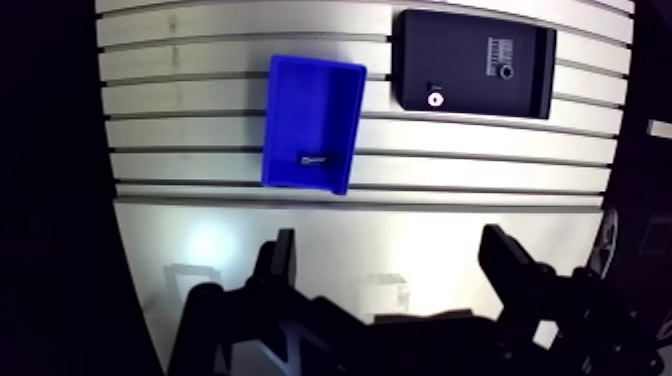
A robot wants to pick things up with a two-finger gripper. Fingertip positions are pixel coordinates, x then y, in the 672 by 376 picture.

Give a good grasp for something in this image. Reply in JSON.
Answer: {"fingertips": [[336, 129], [362, 133]]}

